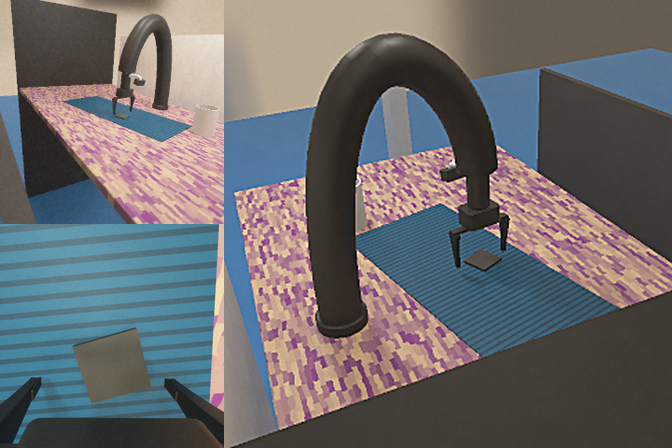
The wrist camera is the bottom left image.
Question: gripper-frame offset to the tile, in inches? Format: JSON Count right and down and forward as positive.
Answer: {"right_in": 0.3, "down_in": -0.4, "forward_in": 0.3}

